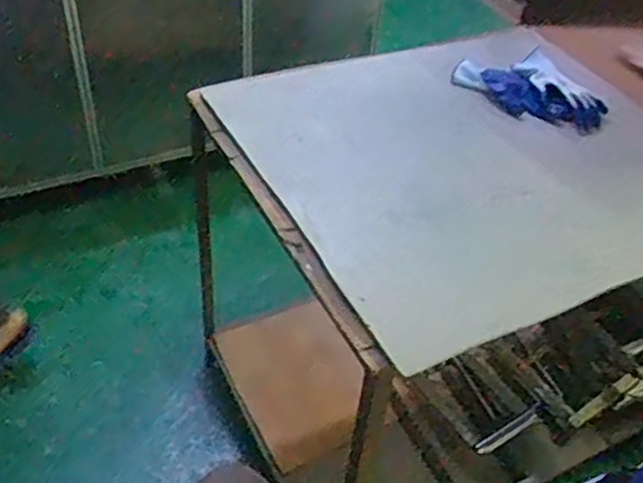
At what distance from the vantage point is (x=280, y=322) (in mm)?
1809

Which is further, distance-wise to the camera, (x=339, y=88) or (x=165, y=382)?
(x=165, y=382)

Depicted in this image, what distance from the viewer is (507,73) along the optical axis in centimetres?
144.8

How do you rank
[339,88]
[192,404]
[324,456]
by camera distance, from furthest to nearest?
1. [192,404]
2. [324,456]
3. [339,88]

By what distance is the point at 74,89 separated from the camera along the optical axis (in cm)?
227.7

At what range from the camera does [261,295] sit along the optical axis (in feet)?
5.889

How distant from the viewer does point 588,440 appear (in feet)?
5.532

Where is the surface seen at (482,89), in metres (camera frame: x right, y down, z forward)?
(0.332, -0.314, 1.453)

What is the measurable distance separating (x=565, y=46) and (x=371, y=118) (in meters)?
0.508

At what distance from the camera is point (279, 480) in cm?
161.2

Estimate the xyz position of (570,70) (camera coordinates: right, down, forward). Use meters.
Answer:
(0.504, -0.346, 1.429)

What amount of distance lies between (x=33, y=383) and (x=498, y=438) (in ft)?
3.661

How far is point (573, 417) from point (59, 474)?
1.201 metres

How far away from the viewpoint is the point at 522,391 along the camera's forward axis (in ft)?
5.592

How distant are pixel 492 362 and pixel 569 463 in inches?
11.37

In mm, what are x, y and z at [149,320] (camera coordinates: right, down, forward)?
(-443, 203, 1820)

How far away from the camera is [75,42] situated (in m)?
2.130

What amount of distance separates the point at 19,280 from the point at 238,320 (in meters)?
0.569

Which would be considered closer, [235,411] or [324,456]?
[324,456]

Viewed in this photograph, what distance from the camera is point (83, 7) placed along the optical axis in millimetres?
2072

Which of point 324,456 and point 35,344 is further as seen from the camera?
point 35,344

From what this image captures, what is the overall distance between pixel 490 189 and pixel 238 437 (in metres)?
0.851

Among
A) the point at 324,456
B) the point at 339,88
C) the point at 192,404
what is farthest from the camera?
the point at 192,404
